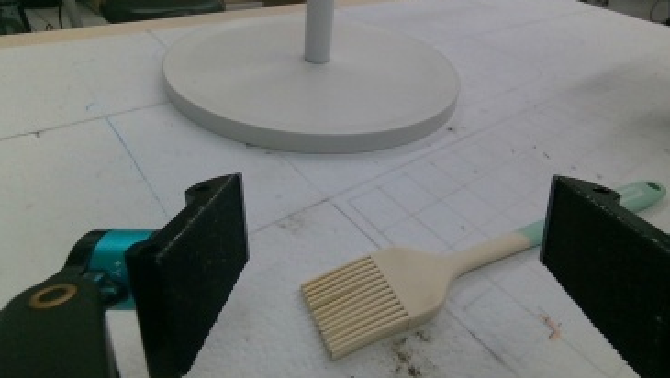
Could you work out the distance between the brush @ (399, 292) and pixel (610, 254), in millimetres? Estimated: 82 millimetres.
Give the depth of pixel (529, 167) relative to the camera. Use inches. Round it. It's roughly 9 inches from the lens.
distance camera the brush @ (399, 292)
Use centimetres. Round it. That's 15 centimetres.
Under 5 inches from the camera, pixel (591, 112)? Nope
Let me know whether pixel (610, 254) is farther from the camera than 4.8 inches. Nope
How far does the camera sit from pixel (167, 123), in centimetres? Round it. Maybe 23 centimetres.
